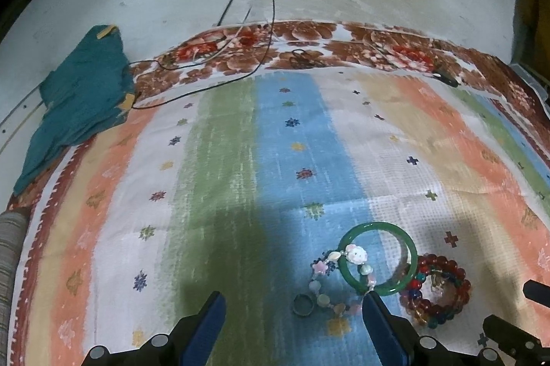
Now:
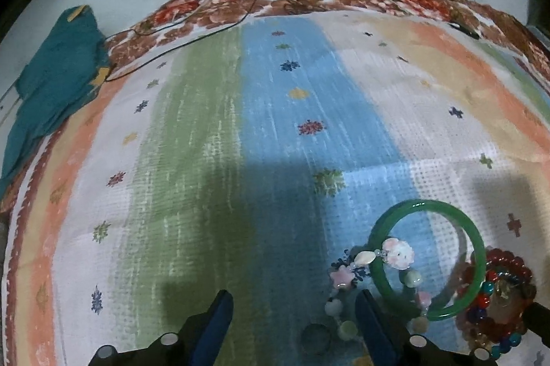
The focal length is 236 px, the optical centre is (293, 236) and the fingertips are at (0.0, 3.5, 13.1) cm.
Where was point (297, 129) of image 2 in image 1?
[296, 174]
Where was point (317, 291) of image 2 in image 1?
[304, 276]
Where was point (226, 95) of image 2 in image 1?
[245, 143]
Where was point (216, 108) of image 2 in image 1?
[238, 152]
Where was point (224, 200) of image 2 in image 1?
[245, 218]
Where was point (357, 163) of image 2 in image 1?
[333, 199]
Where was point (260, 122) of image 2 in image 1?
[270, 167]
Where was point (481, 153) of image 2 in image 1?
[427, 190]
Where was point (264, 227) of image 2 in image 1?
[271, 237]
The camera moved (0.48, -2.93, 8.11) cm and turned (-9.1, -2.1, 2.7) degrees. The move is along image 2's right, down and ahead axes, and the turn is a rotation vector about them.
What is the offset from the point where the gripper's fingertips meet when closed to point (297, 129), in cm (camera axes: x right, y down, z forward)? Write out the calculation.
In image 1: (296, 174)
Lens distortion: small
With the camera's turn undone = (296, 174) rotated by (9.1, 2.1, -2.7) degrees = (301, 131)
Shift in x = 301 - 297 = 4 px, too small to triangulate
Depth ≈ 17.3 cm
Right of the camera ≈ 0.3 cm
Down from the camera ≈ -8.5 cm
From the fingertips = (right, down, depth) - fingertips = (0.3, -8.5, 17.3) - (0.0, 3.5, 13.1) = (0.3, -12.0, 4.2) cm
If I closed now, would that point be between the fingertips? no
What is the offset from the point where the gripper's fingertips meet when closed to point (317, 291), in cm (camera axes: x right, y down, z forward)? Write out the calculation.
In image 1: (304, 276)
Lens distortion: small
With the camera's turn undone = (304, 276) rotated by (9.1, 2.1, -2.7) degrees = (313, 237)
Shift in y = 237 - 291 = -54 px
Pixels from centre = 237 - 236 = 1 px
Depth = (focal length × move down - pixels from centre × move ahead) / shift = (236 × (-2.93) - 1 × 8.11) / (-54) = (-691.48 - 8.11) / (-54) = -699.59 / (-54) = 13.0 cm
Right of the camera = (x - centre x) × depth / focal length = (317 - 293) × 13.0 / 236 = 1.3 cm
Down from the camera = (y - centre y) × depth / focal length = (291 - 236) × 13.0 / 236 = 3.0 cm
From the fingertips = (right, down, depth) - fingertips = (1.3, 3.0, 13.0) - (0.0, 3.5, 13.1) = (1.3, -0.5, -0.1) cm
If I closed now, would that point be between the fingertips? yes
